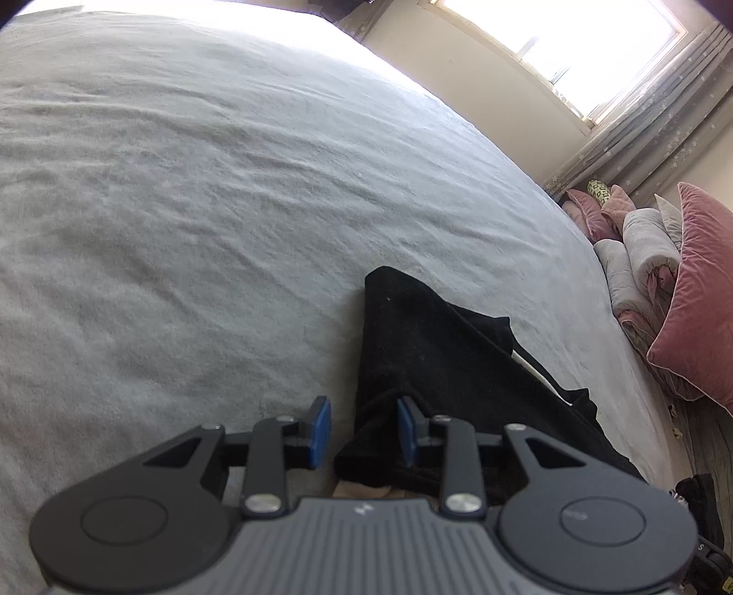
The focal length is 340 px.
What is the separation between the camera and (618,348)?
0.591 m

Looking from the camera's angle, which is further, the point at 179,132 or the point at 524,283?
the point at 524,283

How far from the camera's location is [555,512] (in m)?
0.054

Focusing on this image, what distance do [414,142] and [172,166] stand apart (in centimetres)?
43.5

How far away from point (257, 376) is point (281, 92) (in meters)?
0.393

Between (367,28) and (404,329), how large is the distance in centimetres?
250.9

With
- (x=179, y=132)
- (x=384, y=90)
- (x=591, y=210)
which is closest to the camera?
(x=179, y=132)

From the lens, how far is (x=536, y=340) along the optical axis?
35.7 centimetres

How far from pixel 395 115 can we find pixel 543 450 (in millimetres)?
652

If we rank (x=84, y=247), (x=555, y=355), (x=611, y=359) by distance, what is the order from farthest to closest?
(x=611, y=359), (x=555, y=355), (x=84, y=247)

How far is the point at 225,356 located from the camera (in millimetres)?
158

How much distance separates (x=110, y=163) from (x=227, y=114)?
0.474ft

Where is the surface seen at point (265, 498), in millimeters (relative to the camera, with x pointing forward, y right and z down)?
(63, -21, 37)

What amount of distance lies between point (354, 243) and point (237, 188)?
0.101m

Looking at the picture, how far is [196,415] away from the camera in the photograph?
5.28 inches

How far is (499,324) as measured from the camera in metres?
0.292

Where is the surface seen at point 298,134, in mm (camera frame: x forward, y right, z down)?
(319, -69, -199)

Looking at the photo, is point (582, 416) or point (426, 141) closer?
point (582, 416)

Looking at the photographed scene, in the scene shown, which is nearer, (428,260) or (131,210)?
(131,210)

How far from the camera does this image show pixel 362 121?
443 millimetres

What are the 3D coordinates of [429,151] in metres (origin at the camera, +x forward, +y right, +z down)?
(0.537, 0.113, -0.299)

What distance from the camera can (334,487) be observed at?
14.5cm

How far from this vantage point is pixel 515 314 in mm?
360
